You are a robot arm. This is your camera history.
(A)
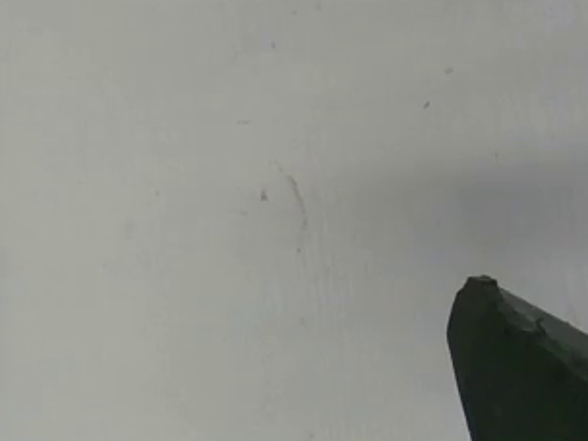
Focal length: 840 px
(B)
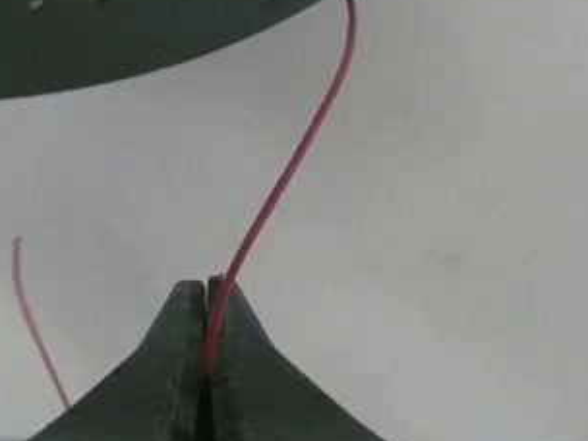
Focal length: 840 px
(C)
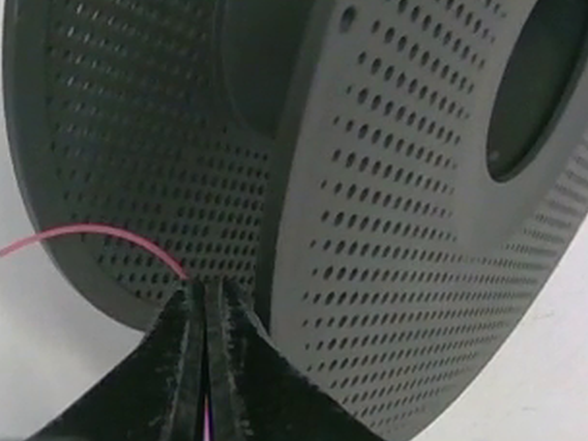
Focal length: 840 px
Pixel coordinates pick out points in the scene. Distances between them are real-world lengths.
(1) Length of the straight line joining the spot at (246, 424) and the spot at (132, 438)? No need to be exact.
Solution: Roughly 1 centimeter
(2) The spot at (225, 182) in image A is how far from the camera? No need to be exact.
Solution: Roughly 40 centimeters
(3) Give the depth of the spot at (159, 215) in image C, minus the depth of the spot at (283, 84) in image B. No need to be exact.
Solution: -9 centimeters
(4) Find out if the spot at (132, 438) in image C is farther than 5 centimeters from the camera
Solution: Yep
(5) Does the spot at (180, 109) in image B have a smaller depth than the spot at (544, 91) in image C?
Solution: Nope
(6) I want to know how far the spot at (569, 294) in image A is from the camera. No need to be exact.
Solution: Roughly 34 centimeters
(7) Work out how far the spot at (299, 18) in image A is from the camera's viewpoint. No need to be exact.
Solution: Roughly 38 centimeters
